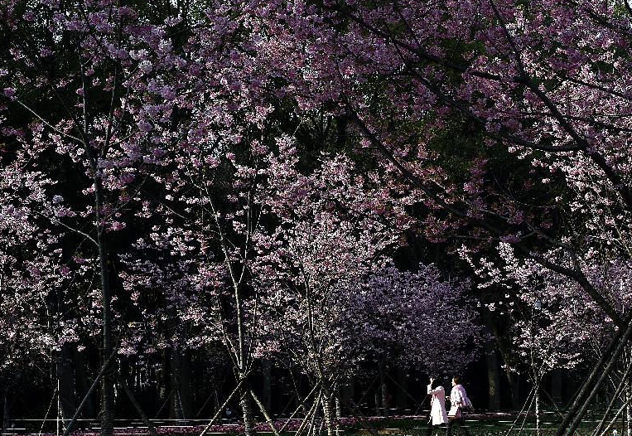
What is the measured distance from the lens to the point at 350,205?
20.7 meters

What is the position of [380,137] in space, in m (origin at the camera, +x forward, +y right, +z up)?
(9.65, 0.67, 0.84)

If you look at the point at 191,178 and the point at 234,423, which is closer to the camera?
the point at 191,178

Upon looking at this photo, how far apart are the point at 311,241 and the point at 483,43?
9.68m

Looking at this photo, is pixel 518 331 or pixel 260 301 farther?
pixel 518 331

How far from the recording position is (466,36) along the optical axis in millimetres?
9254

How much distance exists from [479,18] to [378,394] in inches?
1297

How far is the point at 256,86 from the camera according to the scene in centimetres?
996

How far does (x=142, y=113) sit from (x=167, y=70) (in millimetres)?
817

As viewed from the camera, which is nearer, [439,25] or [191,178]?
[439,25]

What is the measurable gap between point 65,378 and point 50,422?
10.4 feet

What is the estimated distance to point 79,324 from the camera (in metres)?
30.4

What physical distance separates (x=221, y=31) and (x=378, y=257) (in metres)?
19.2

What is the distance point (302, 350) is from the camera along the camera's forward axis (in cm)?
2405

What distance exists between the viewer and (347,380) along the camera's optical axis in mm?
30683

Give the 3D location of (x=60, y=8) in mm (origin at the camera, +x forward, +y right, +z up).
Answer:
(12714, -3492, 2853)

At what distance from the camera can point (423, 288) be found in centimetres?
3378

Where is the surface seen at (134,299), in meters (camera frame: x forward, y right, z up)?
(27.12, -5.26, -2.37)

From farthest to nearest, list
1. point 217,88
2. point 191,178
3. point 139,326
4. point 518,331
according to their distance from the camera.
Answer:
point 518,331, point 139,326, point 191,178, point 217,88

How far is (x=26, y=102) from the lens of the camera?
994 inches

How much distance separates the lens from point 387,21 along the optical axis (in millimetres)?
8481

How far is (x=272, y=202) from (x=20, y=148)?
1134 cm

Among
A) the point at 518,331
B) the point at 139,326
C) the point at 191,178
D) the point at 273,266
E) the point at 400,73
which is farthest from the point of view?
the point at 518,331
